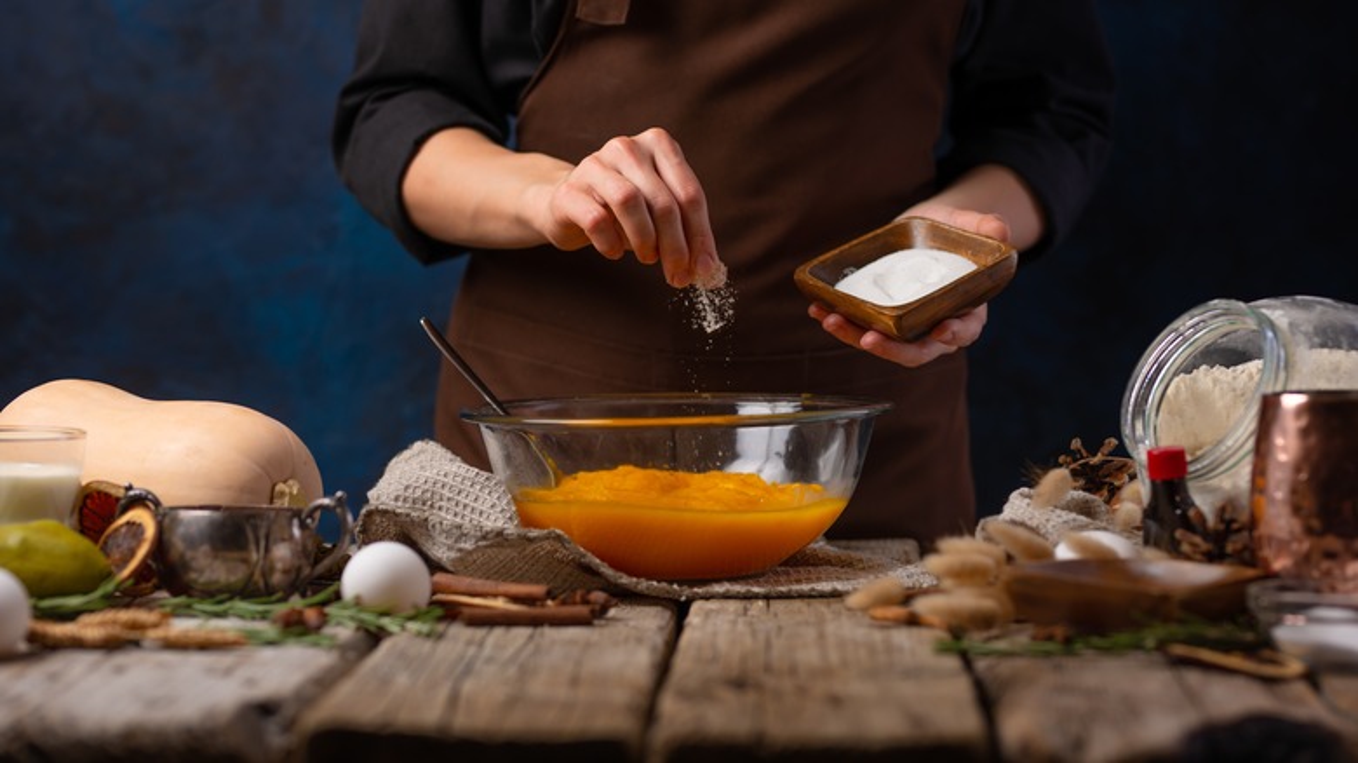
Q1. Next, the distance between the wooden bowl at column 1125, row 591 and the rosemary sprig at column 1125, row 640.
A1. 0.03 m

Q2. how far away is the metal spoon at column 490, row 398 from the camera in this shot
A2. 1.64 m

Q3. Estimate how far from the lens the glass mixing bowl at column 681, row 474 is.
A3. 1.56 m

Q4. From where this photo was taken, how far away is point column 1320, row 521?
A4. 1.35 m

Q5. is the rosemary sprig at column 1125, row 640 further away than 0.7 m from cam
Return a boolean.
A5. true

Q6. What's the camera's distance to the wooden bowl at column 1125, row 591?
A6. 1.34 m

